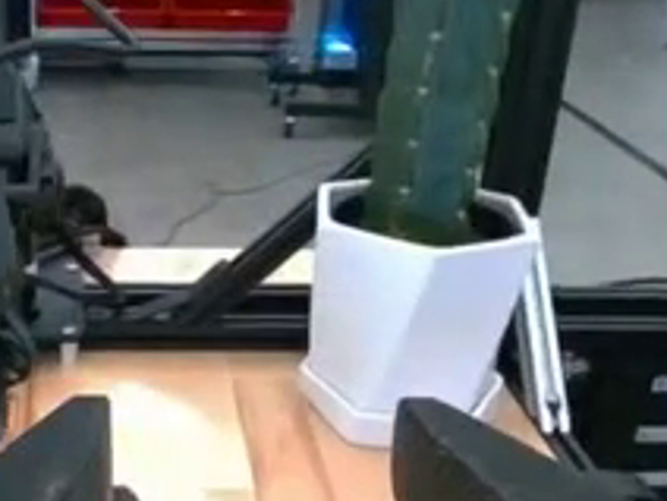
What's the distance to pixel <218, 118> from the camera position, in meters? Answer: 4.23
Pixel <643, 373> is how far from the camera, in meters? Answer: 0.82
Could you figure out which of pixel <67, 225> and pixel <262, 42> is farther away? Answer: pixel <262, 42>
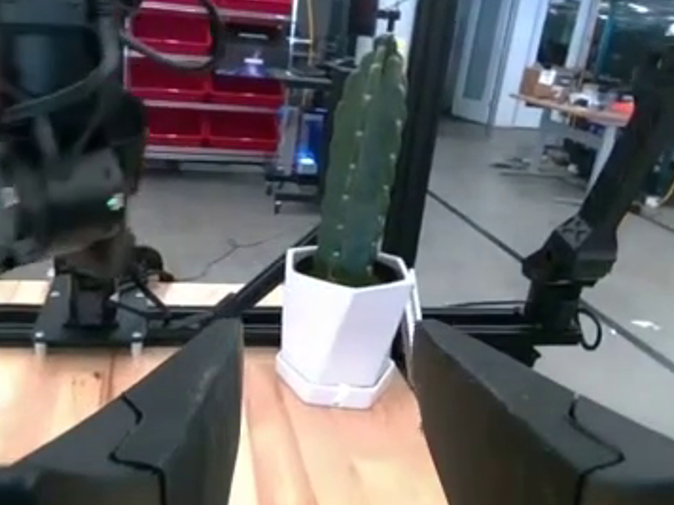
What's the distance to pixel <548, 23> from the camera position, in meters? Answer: 5.50
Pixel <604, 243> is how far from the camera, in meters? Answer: 0.78
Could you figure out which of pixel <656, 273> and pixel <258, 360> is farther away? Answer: pixel <656, 273>
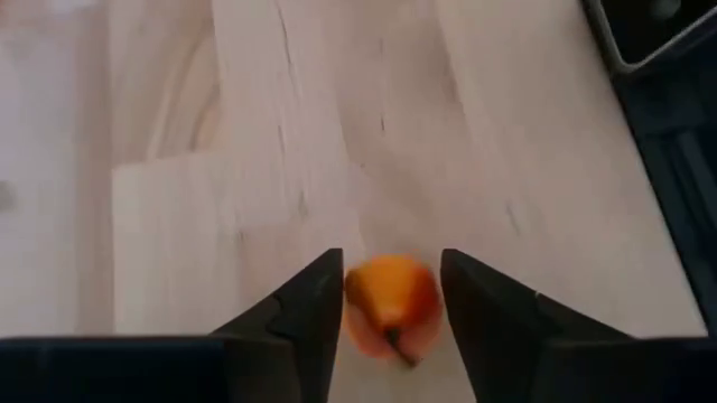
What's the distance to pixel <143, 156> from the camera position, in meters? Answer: 0.14
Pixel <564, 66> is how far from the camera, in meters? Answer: 0.14
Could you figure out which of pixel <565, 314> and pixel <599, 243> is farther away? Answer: pixel <599, 243>
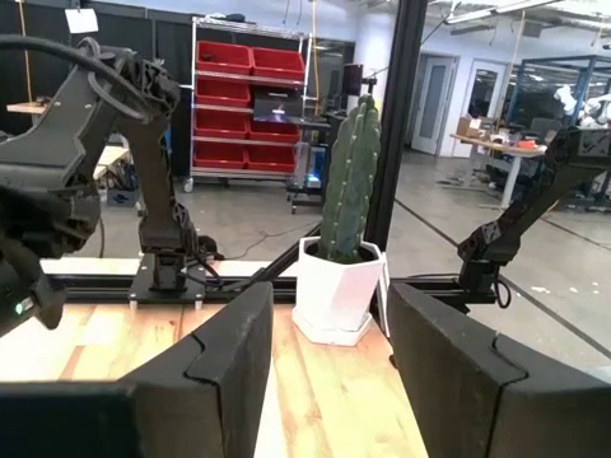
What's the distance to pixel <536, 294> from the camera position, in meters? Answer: 2.92
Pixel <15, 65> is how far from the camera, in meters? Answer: 4.11
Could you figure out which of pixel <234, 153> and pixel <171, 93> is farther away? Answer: pixel <234, 153>
